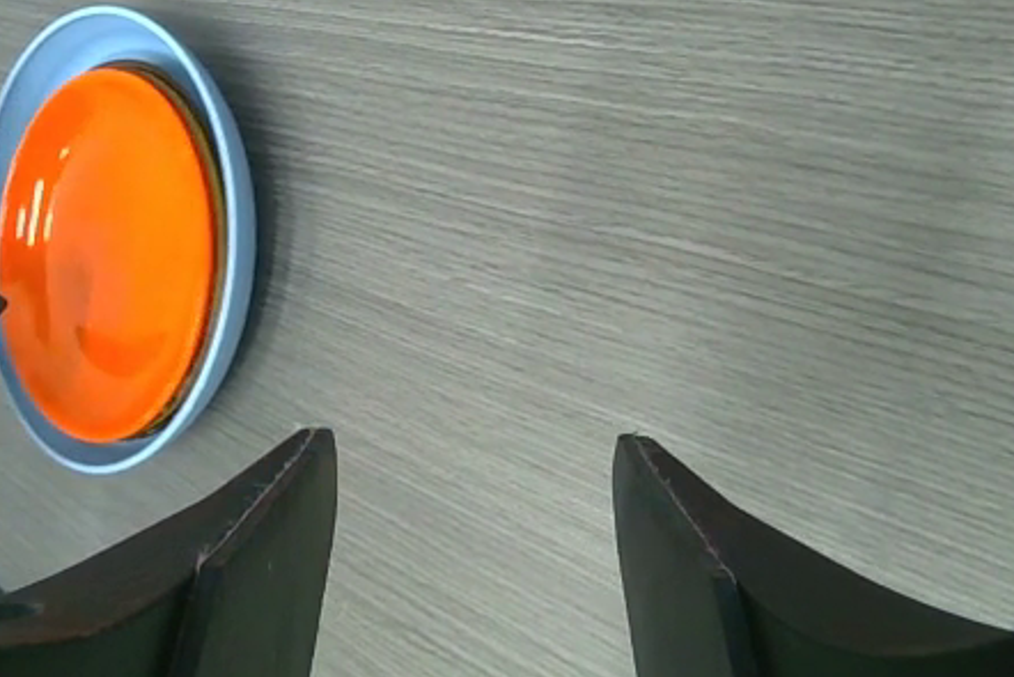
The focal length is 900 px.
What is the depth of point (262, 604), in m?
0.102
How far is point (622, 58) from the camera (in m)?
0.260
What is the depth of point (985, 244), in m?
0.207
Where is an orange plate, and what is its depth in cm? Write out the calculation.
Location: (108, 207)
Endpoints: (106, 67), (106, 441)
Size in pixels = 441 - 67 = 374 px
Physical size ≈ 15.3 cm
Depth = focal length × physical size / size in pixels = 900 × 15.3 / 374 = 36.8 cm
